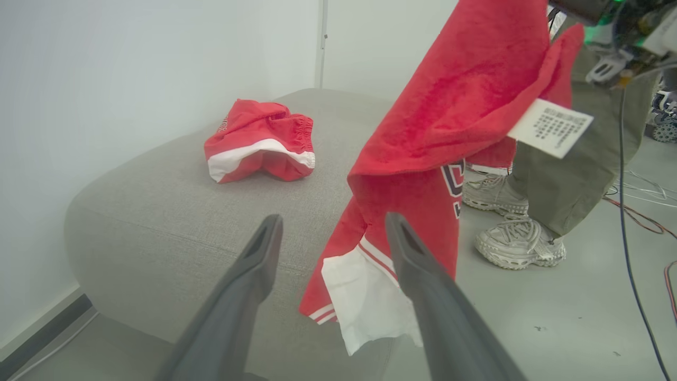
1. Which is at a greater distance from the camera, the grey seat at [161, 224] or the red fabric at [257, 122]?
That's the red fabric.
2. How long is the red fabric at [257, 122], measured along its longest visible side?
I make the red fabric at [257, 122] about 6.1 inches.
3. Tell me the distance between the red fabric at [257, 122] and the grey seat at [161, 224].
Around 7.7 inches, point to point.
